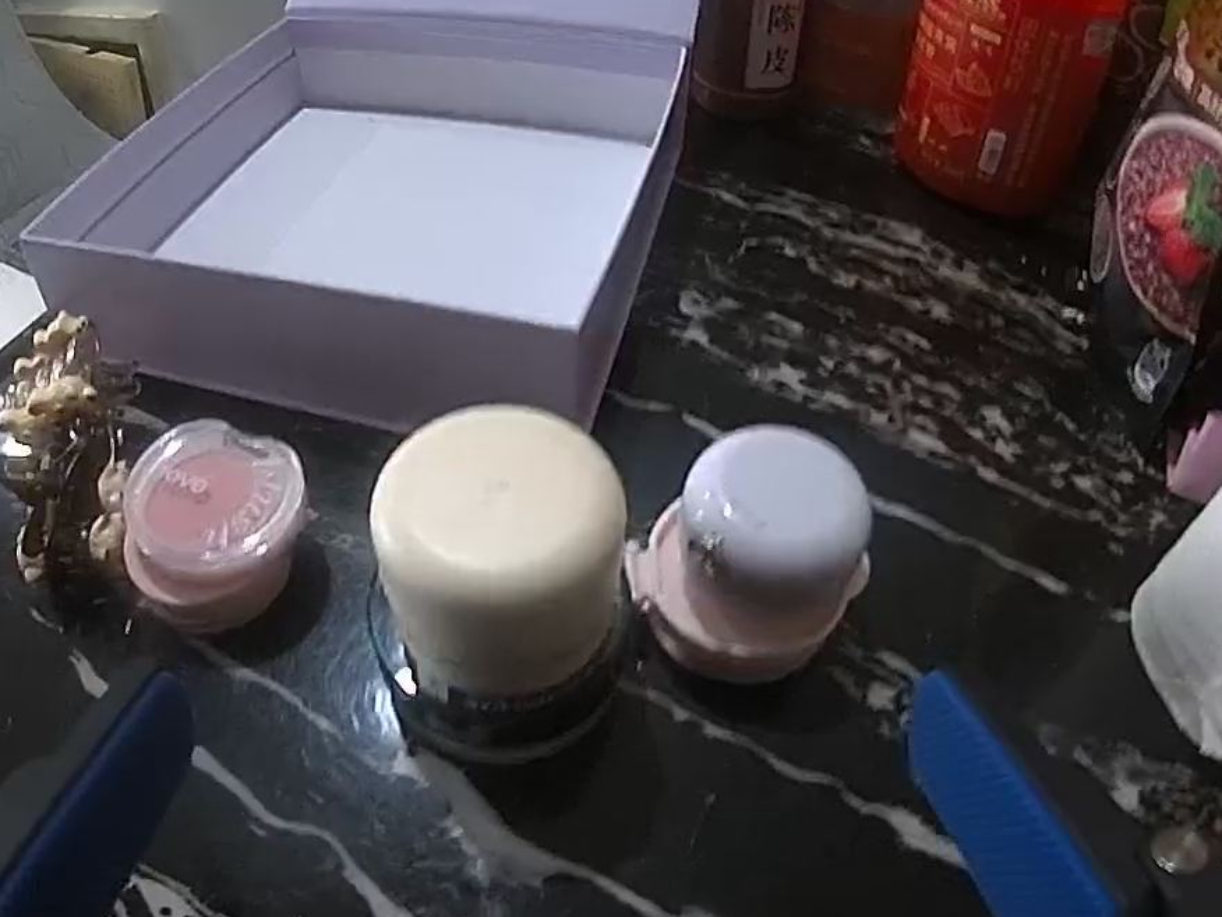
- After rotating the photo 90 degrees counterclockwise, is the cream-capped dark jar at pixel (x=495, y=554) lower or higher than the red canister? Answer in JSON.
- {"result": "lower"}
- If the red canister were nudged slightly to the left in the image, would the gap between it and the lilac-capped pink jar at pixel (x=760, y=554) in the photo shrink? Answer in JSON.
- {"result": "yes"}
- One person says the lilac-capped pink jar at pixel (x=760, y=554) is left of the cream-capped dark jar at pixel (x=495, y=554) in the camera view; another says right. Which word did the correct person use: right or left? Answer in JSON.
- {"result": "right"}
